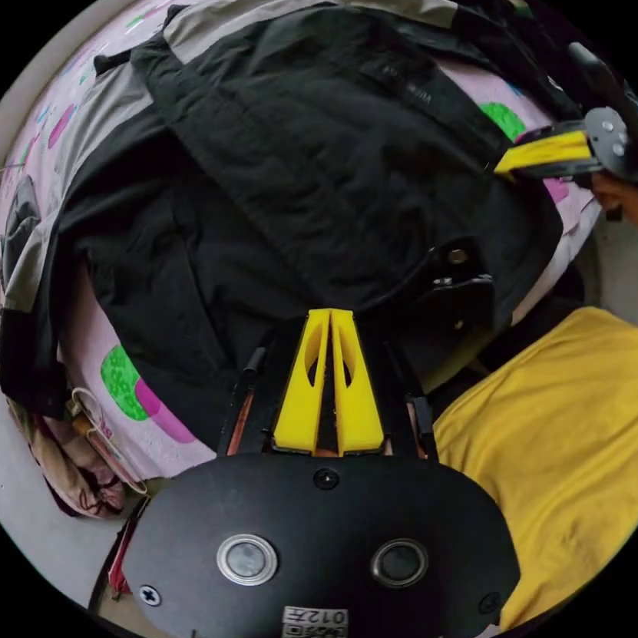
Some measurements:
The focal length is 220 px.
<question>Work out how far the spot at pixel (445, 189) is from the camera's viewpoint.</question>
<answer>The spot at pixel (445, 189) sits about 17.7 cm away.</answer>
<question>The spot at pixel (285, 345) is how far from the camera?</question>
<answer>Somewhere near 9.6 cm.</answer>
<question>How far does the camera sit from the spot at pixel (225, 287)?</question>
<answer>About 20.7 cm.</answer>
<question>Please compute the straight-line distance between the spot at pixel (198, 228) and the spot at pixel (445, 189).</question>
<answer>About 26.5 cm, straight-line.</answer>
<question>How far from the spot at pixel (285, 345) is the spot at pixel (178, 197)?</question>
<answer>It's about 22.3 cm.</answer>
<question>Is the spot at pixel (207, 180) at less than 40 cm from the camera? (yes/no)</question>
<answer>yes</answer>
